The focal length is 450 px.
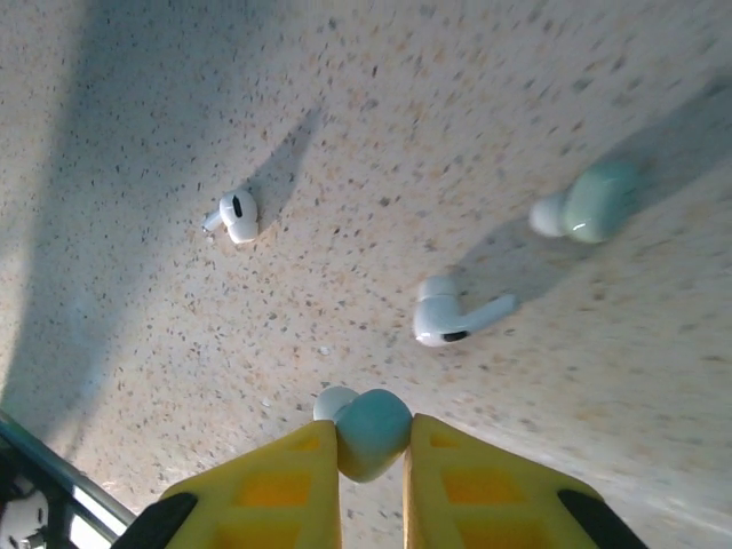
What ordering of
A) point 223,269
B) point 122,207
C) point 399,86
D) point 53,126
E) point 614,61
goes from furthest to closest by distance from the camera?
point 53,126 → point 122,207 → point 223,269 → point 399,86 → point 614,61

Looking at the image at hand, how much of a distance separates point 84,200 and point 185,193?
0.326 ft

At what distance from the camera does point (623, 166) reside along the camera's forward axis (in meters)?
0.120

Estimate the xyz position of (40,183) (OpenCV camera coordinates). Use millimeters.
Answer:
(-224, -66, 304)

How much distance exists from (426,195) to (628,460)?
100 mm

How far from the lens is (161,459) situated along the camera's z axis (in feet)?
0.777

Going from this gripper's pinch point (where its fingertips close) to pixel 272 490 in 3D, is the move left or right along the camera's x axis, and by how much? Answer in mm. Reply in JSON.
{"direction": "left", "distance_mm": 17}

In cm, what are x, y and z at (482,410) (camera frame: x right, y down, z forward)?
(3.7, 4.2, 14.5)

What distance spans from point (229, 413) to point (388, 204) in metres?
0.124

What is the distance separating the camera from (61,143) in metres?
0.287

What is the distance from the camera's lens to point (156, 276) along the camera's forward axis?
0.775 ft

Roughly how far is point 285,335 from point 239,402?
1.70 inches

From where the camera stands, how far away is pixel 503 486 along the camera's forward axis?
6.9 cm

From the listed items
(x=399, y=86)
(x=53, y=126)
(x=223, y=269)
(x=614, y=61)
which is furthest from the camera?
(x=53, y=126)

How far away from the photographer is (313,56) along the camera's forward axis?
0.178m

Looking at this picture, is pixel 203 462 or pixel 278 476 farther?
pixel 203 462

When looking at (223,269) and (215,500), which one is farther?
(223,269)

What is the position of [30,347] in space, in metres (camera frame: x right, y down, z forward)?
(-0.242, 0.049, 0.317)

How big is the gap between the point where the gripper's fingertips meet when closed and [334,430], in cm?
1.2

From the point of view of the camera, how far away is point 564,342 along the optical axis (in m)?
0.131

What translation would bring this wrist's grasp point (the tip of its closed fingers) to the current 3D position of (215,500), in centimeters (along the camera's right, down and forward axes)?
(-2.3, -0.4, -3.1)

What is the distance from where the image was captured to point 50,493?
293mm

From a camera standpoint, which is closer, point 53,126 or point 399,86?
point 399,86

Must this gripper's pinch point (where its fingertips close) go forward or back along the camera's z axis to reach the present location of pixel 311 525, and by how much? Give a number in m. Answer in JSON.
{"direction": "back", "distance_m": 0.037}

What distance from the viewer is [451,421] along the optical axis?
0.150 meters

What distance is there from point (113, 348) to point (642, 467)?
262 mm

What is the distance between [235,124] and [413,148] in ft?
0.304
